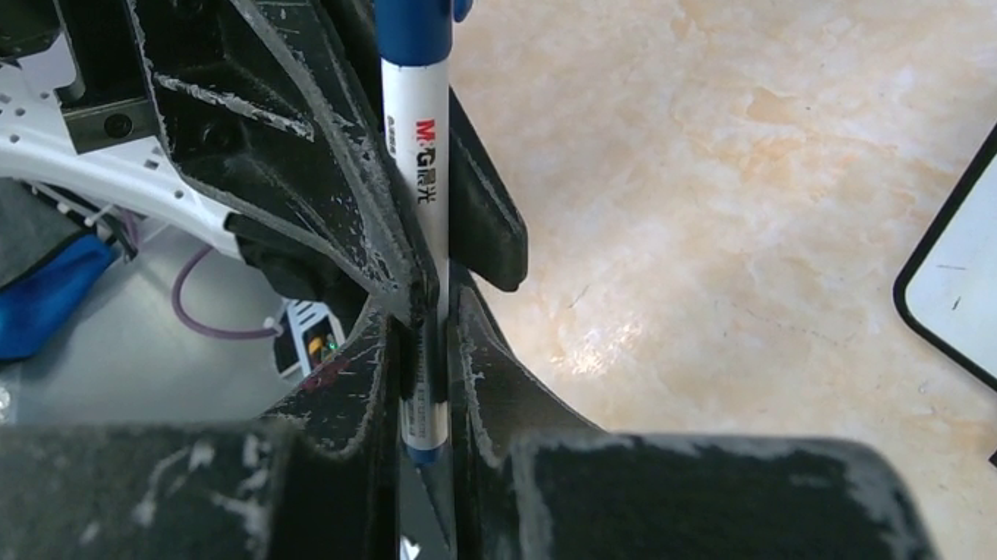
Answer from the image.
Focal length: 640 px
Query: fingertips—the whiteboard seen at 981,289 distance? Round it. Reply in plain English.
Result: That's about 28 cm.
